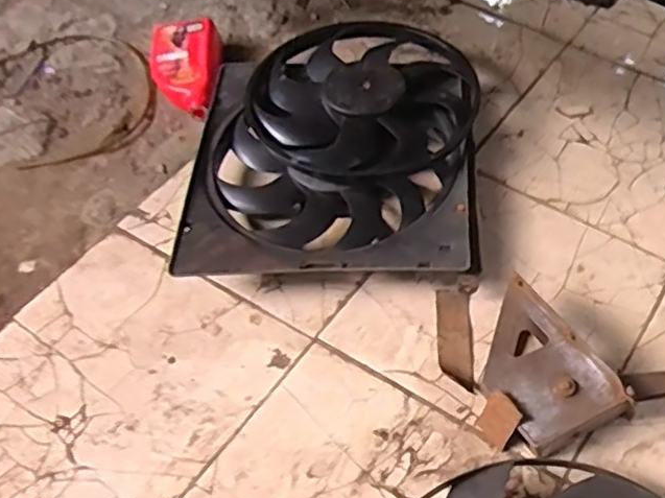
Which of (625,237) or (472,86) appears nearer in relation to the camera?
(625,237)

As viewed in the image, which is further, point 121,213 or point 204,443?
point 121,213

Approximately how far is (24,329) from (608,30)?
111.0 cm

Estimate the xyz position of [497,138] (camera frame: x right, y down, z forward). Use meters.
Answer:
(0.291, -0.194, 1.126)

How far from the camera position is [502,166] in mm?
1086

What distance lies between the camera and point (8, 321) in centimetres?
101.2

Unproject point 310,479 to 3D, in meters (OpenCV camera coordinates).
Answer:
(-0.023, 0.286, 0.819)

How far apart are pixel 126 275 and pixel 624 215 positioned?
0.762 meters

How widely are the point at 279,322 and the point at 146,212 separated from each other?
292 mm

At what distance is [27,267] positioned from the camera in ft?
3.450

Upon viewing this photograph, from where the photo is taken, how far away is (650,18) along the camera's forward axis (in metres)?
1.222

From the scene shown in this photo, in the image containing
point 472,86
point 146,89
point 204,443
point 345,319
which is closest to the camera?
point 204,443

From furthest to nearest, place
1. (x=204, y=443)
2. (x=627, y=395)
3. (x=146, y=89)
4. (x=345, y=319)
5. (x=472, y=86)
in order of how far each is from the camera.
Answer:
(x=146, y=89), (x=472, y=86), (x=345, y=319), (x=204, y=443), (x=627, y=395)

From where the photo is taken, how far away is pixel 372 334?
933 mm

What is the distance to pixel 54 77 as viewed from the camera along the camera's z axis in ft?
4.391

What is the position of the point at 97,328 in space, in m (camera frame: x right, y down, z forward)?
(-0.304, 0.112, 0.988)

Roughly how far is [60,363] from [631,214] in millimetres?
851

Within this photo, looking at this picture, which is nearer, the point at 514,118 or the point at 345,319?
the point at 345,319

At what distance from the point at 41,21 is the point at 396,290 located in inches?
33.33

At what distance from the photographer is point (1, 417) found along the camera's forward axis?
0.924 m

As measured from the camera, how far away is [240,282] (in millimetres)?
1002

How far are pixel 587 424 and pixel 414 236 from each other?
0.365 metres

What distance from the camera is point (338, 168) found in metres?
1.027
